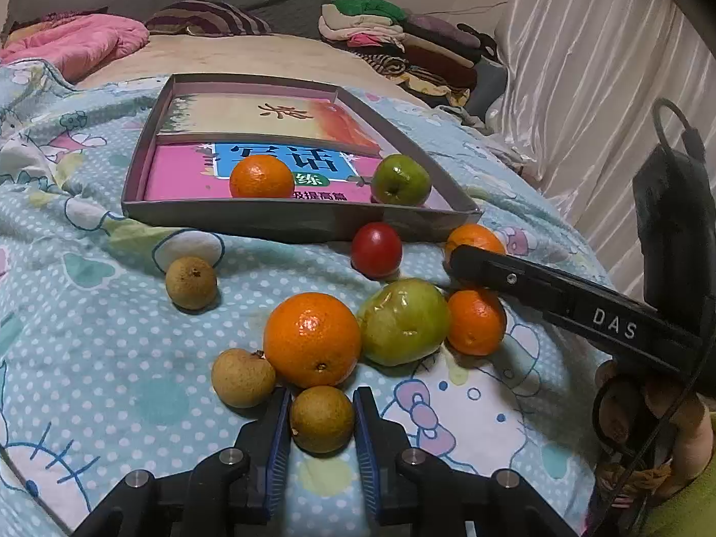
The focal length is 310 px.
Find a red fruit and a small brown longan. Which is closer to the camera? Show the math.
Red fruit: at (377, 250), depth ≈ 15.7 cm
Small brown longan: at (322, 419), depth ≈ 10.3 cm
Depths: 10.3 < 15.7
Answer: small brown longan
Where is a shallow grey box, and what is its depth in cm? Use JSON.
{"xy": [276, 219], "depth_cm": 14.6}
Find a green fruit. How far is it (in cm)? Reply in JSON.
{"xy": [404, 322], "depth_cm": 12.7}
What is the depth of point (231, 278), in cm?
14.5
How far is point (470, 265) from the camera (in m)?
0.153
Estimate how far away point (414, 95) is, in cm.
129.3
